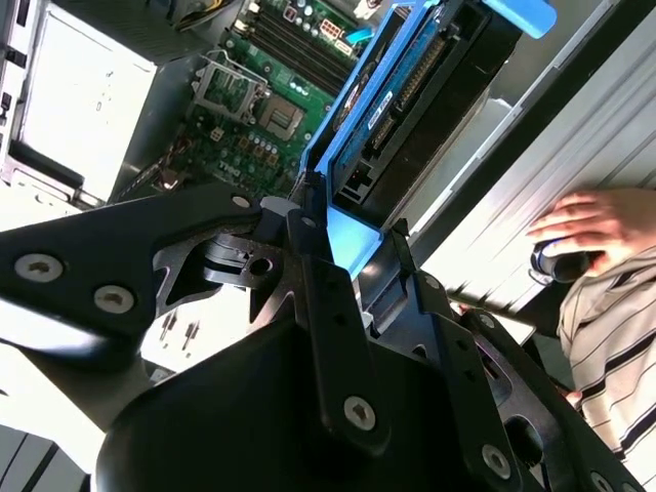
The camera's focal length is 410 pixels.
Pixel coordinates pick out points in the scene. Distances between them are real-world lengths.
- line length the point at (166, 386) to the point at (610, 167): 56.5 cm
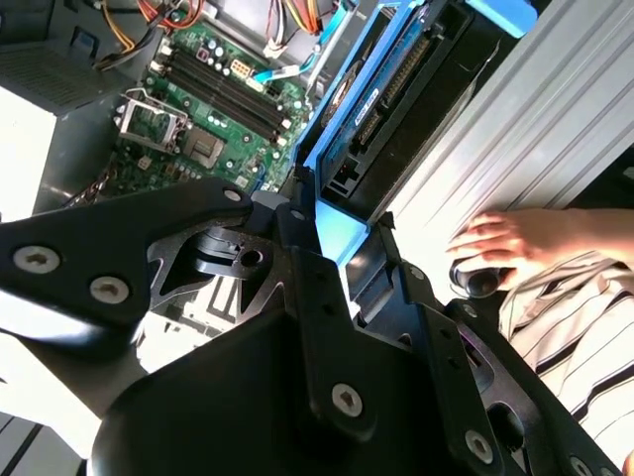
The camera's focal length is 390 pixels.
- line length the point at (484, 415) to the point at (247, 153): 42.5 cm
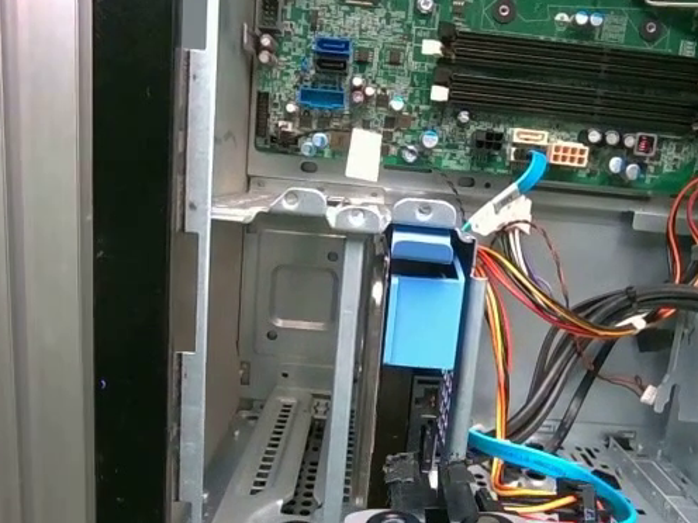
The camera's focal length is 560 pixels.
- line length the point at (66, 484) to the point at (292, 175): 23.6 cm
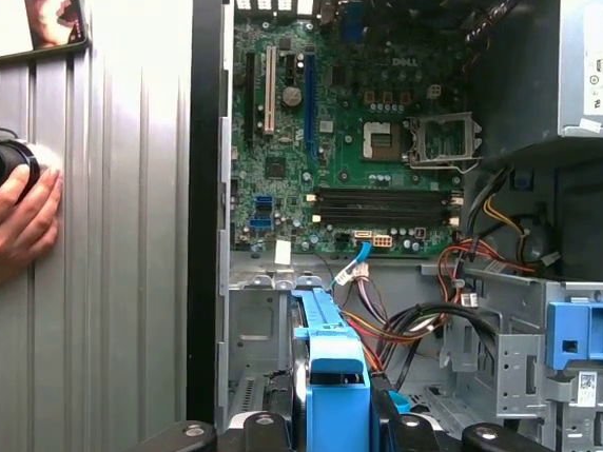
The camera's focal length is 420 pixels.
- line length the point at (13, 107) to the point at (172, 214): 20.4 cm
